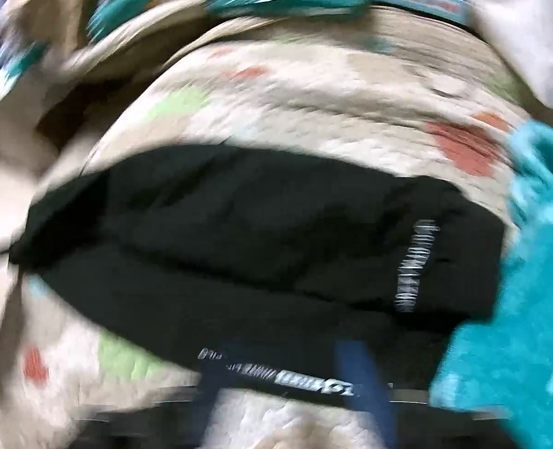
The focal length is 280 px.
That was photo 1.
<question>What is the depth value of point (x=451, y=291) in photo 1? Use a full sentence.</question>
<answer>By my estimate, point (x=451, y=291) in photo 1 is 6.2 inches from the camera.</answer>
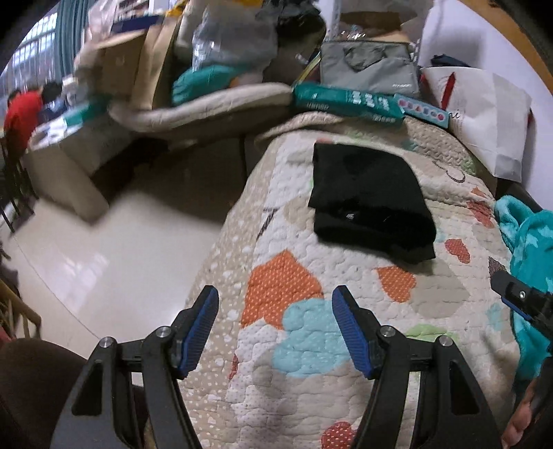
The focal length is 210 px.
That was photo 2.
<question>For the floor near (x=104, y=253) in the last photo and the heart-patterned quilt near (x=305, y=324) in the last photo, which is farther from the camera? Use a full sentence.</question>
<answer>Ranking the floor near (x=104, y=253) in the last photo and the heart-patterned quilt near (x=305, y=324) in the last photo by depth, the farther comes out as the floor.</answer>
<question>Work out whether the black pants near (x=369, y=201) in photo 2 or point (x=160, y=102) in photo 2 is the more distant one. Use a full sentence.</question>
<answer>From the camera's viewpoint, the farther of the black pants near (x=369, y=201) in photo 2 and point (x=160, y=102) in photo 2 is point (x=160, y=102) in photo 2.</answer>
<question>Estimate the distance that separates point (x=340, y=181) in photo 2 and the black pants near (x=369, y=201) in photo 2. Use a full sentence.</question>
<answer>From point (x=340, y=181) in photo 2 to the black pants near (x=369, y=201) in photo 2 it is 2.0 inches.</answer>
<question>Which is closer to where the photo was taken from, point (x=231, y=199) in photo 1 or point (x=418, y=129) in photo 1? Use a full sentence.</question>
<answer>Checking point (x=231, y=199) in photo 1 against point (x=418, y=129) in photo 1, the one with less depth is point (x=231, y=199) in photo 1.</answer>
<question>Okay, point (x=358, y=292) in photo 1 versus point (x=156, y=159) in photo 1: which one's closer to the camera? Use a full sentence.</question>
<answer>Of point (x=358, y=292) in photo 1 and point (x=156, y=159) in photo 1, the camera is closer to point (x=358, y=292) in photo 1.</answer>
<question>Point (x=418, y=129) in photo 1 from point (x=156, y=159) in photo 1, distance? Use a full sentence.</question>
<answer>A straight line from point (x=418, y=129) in photo 1 to point (x=156, y=159) in photo 1 would be 11.0 inches long.</answer>
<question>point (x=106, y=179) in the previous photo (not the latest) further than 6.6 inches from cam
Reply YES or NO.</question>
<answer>YES</answer>
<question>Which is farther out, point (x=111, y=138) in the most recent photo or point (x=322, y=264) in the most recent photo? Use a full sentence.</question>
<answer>Checking point (x=111, y=138) in the most recent photo against point (x=322, y=264) in the most recent photo, the farther from the camera turns out to be point (x=111, y=138) in the most recent photo.</answer>
